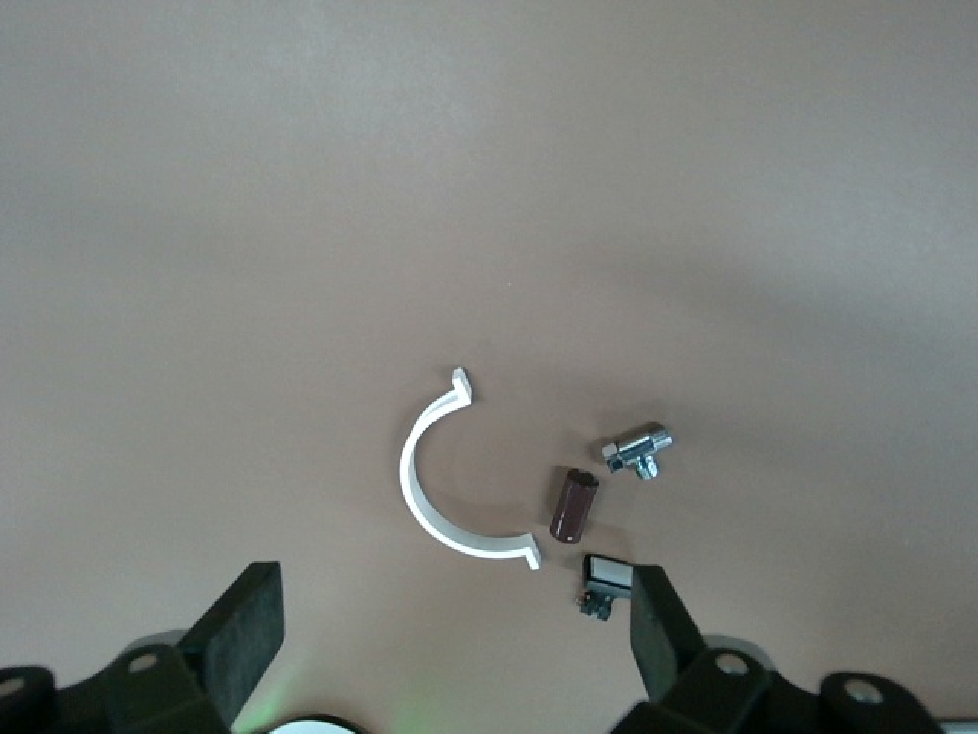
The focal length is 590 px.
[INFO] gripper advance to level with the white curved clip: 375 millimetres.
